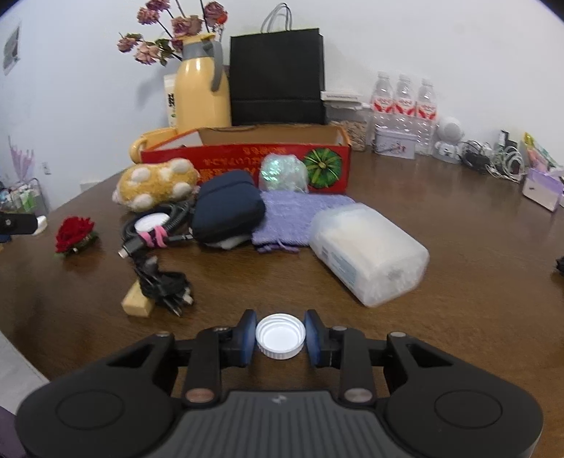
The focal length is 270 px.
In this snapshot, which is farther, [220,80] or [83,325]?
[220,80]

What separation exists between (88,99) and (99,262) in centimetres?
114.6

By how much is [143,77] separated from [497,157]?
1.22m

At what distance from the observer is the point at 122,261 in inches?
9.58

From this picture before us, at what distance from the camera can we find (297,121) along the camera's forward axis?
671 mm

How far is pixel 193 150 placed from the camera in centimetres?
37.4

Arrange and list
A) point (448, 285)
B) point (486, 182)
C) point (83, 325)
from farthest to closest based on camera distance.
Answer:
point (486, 182) → point (448, 285) → point (83, 325)

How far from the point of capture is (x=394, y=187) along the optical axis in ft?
1.36

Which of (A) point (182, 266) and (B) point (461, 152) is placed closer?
(A) point (182, 266)

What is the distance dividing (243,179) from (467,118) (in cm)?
73.9

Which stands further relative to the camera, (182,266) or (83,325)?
(182,266)

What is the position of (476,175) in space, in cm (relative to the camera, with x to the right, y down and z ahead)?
(48.5, -14.5, 54.0)

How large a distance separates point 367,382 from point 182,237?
0.23 meters

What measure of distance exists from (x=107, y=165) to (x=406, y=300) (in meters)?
1.29

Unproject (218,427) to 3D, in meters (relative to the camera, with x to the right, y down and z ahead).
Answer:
(-0.013, 0.039, 0.042)

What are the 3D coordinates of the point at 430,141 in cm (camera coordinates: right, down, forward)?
(42.0, -25.8, 66.0)

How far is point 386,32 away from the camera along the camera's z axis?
0.58 meters

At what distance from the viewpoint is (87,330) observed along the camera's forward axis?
16.1 cm

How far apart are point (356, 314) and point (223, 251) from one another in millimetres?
138

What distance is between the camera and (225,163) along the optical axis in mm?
381

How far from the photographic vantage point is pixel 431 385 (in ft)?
0.17

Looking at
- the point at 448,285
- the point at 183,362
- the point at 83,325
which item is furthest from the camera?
the point at 448,285

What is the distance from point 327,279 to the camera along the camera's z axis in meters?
0.22
